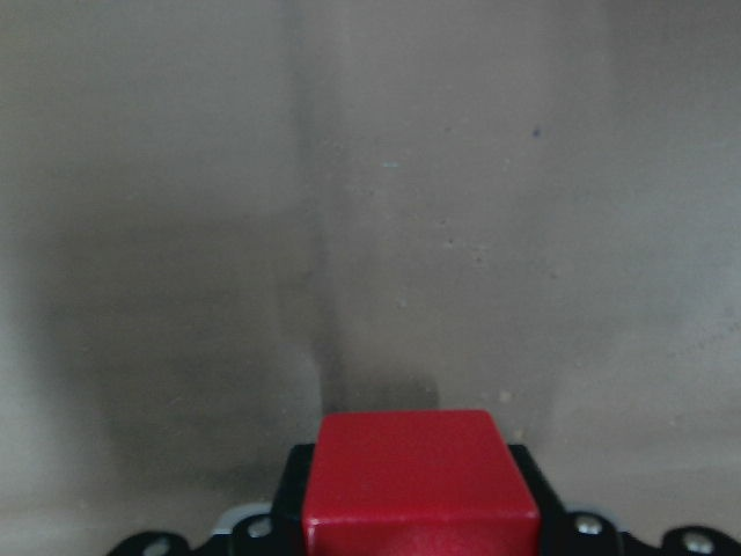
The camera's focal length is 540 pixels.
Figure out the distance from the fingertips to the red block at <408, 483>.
4.1 cm.

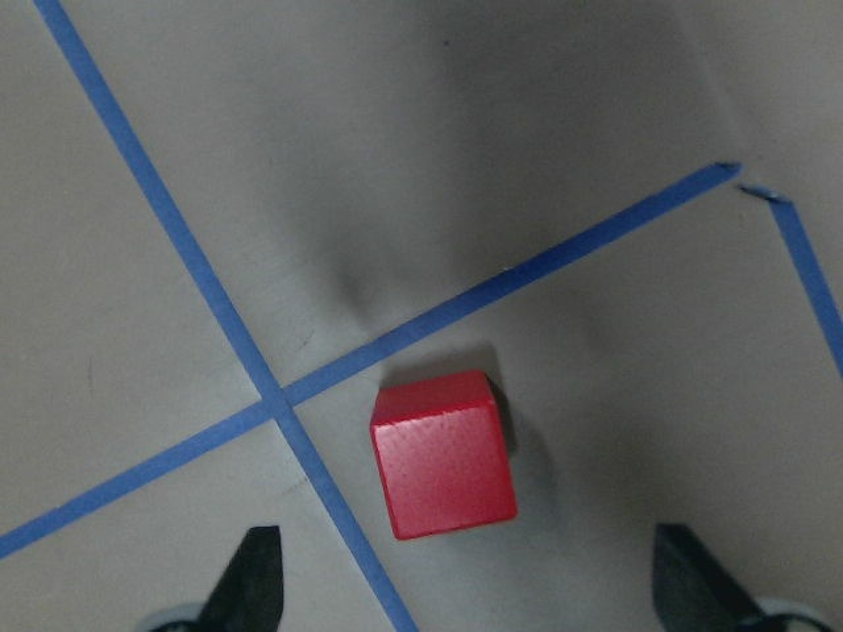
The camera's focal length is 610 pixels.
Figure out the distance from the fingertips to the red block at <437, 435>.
6.9 cm.

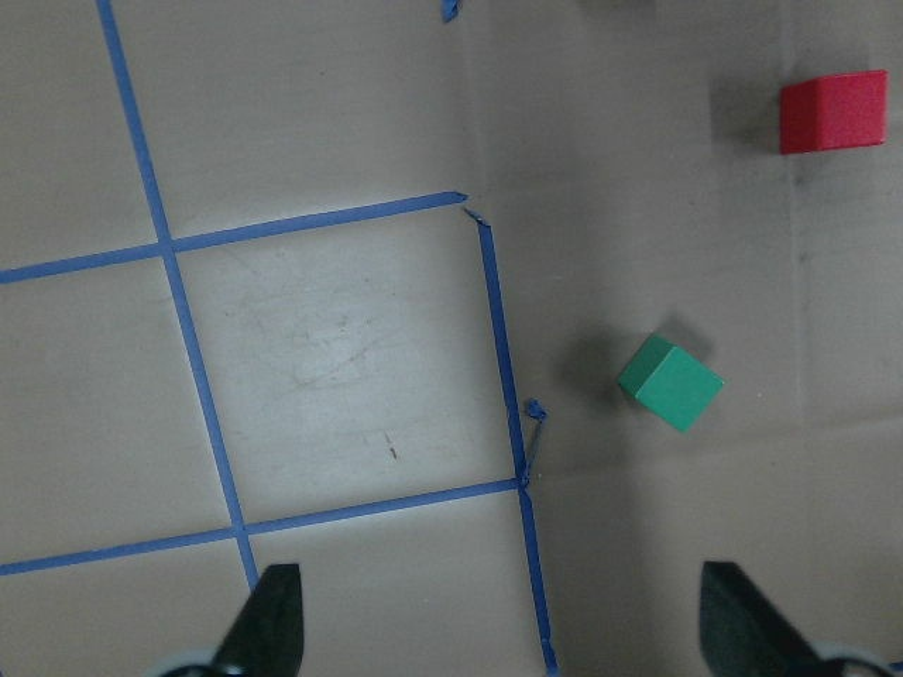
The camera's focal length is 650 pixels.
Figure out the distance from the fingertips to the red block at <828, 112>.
43.2 cm.

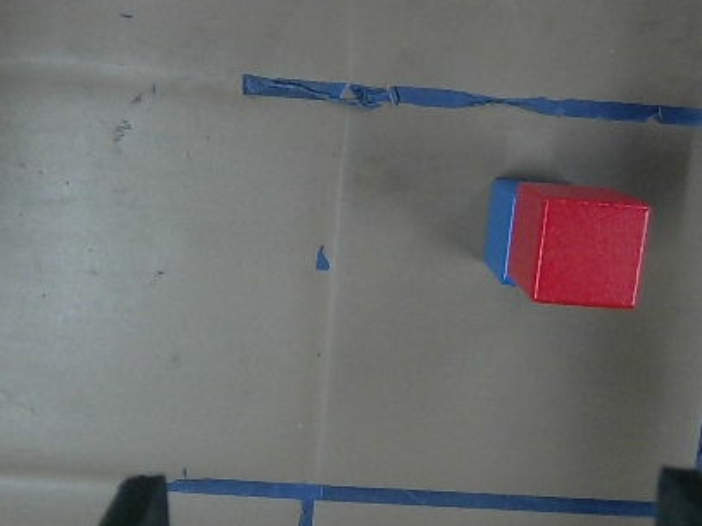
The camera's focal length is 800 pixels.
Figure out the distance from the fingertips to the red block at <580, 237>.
22.9 cm.

